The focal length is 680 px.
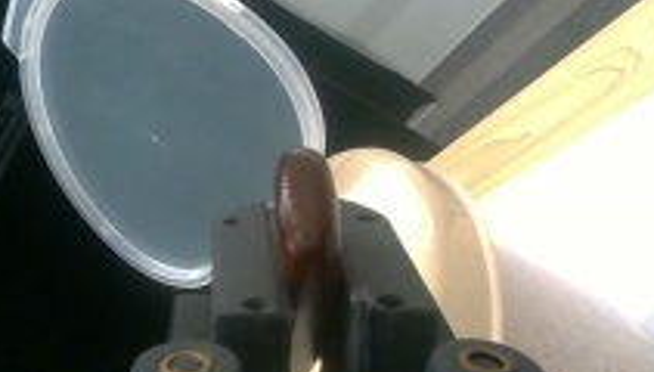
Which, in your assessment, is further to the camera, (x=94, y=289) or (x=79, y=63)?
(x=94, y=289)

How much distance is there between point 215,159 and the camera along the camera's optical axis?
25.9 cm

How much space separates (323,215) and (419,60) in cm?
206.6

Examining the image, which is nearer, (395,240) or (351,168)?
(395,240)

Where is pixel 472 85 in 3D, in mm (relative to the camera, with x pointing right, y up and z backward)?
(409, 287, -2030)

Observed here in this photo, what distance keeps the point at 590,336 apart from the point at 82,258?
1.27m

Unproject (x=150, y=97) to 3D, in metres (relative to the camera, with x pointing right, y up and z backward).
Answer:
(-0.069, 0.034, -0.258)

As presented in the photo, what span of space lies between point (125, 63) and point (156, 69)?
1.8cm

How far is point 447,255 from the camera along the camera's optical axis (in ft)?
0.59

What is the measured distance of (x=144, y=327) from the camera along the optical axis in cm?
135.0

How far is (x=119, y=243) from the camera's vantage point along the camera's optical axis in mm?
319

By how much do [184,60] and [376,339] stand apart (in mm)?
177

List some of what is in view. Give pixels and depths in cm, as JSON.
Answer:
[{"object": "lid", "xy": [162, 141], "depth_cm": 27.0}]

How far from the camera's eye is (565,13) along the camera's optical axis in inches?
70.96

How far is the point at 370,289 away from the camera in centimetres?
8.3

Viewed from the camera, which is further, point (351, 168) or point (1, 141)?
point (1, 141)

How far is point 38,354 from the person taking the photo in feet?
3.92

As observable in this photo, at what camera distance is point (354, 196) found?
227 mm
